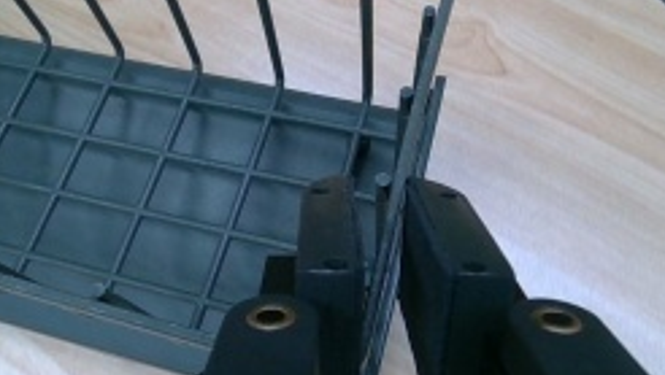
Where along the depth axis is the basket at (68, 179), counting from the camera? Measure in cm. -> 19.4cm
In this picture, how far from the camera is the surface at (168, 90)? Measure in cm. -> 20.1cm
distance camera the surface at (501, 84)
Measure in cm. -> 23.0cm
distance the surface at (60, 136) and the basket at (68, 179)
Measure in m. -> 0.016m
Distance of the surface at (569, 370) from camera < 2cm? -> no
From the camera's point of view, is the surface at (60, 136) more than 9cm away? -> yes
